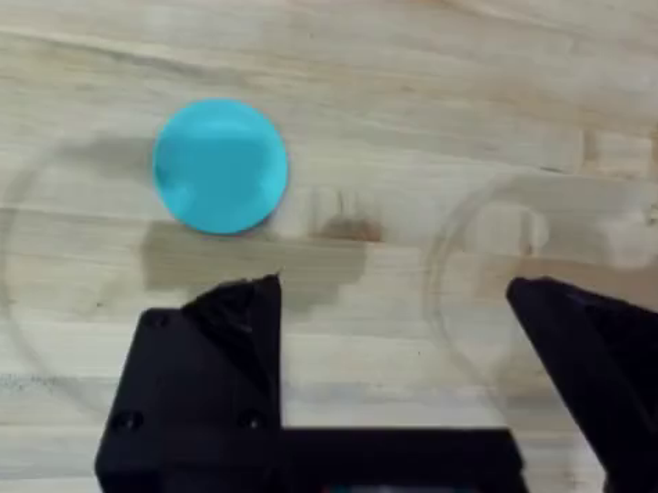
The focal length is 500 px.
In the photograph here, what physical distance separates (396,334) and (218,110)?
0.268 m

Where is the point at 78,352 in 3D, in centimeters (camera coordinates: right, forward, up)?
(-21.3, 41.0, -9.0)

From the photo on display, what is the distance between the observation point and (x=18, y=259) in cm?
39.1

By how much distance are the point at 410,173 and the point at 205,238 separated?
0.666 ft

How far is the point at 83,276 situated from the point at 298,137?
0.726 ft

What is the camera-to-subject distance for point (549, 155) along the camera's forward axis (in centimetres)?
53.4

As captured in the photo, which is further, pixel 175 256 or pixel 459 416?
pixel 459 416

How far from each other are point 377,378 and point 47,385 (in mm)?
299

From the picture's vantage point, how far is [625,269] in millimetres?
575

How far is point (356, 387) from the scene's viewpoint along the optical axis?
19.34 inches

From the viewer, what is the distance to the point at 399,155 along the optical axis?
0.485m

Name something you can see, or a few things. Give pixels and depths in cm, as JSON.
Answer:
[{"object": "plate", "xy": [219, 166], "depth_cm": 42.9}]

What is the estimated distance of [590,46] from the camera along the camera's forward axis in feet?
1.766

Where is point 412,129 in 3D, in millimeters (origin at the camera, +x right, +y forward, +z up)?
(77, 486, 110)

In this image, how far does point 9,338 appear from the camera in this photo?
15.47 inches

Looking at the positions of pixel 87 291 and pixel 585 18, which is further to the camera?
pixel 585 18

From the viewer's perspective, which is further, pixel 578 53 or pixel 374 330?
pixel 578 53

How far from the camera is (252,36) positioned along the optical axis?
0.434 metres
